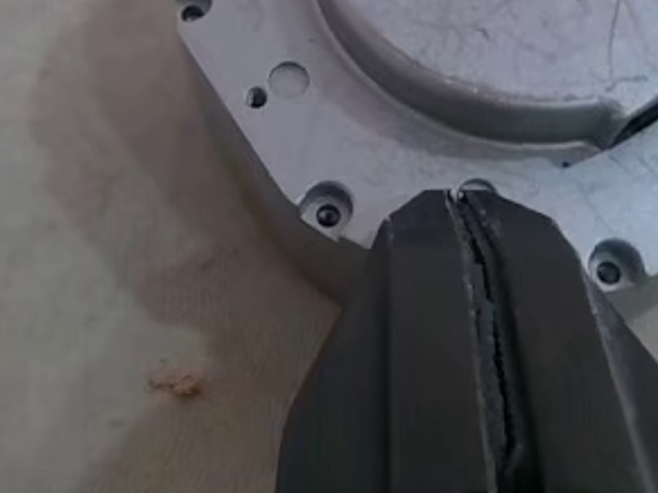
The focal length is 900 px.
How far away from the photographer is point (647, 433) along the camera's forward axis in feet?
0.202

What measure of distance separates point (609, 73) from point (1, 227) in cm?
8.4

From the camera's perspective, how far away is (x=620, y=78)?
0.348 ft

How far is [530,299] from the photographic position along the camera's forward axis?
7.1cm

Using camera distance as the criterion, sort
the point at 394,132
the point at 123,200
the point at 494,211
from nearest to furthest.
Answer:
1. the point at 494,211
2. the point at 394,132
3. the point at 123,200

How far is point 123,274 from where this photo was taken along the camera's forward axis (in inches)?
4.87

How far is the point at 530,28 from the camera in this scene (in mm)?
108

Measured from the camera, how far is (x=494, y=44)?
0.350ft

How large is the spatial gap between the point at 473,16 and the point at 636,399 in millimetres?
60

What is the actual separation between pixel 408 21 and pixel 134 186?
4.9cm

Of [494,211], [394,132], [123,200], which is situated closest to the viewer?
[494,211]

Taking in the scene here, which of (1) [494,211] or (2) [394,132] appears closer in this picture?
(1) [494,211]

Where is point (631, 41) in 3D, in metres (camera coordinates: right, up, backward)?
(0.038, 0.026, -0.109)

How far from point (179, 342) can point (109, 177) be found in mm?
29

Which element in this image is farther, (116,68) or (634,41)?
(116,68)

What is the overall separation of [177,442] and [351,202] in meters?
0.036

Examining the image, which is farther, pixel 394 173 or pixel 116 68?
pixel 116 68

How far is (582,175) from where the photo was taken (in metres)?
0.108

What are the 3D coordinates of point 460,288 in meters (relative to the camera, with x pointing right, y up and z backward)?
(0.011, -0.003, -0.072)

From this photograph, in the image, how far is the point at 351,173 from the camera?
108 millimetres

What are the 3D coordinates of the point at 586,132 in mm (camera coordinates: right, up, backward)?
(32, 14, -108)

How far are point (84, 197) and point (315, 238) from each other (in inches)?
1.53

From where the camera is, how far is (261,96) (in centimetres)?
11.5
